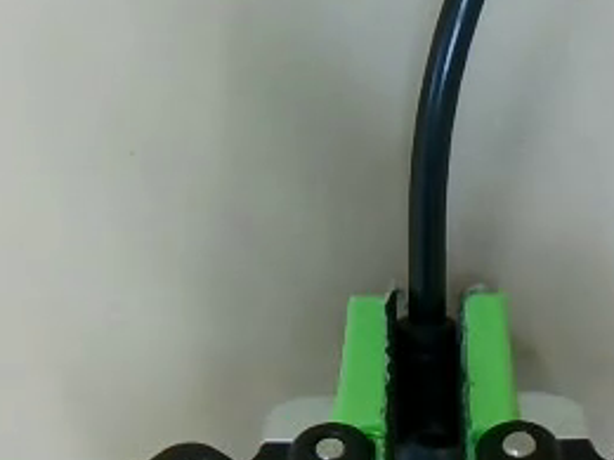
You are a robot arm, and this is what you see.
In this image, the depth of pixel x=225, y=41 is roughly 0.17 meters.
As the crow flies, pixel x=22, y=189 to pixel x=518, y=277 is 0.10 meters.
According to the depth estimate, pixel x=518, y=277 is 0.17 meters from the camera.
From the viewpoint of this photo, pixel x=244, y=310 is 0.17 meters away.
